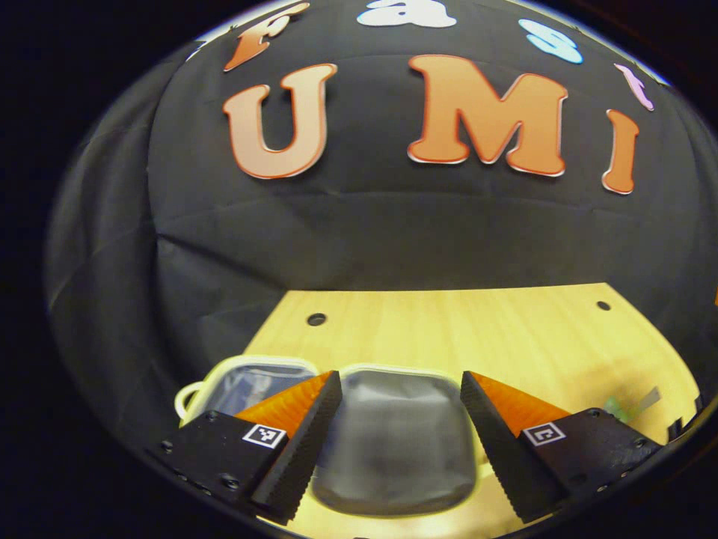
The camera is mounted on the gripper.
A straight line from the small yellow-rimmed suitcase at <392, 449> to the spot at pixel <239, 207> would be 27.8 in long.
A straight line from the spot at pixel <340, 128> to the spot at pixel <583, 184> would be 24.8 in long.
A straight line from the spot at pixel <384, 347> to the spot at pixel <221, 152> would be 27.9 in long.
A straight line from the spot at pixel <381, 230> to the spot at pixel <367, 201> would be 3.5 in long.
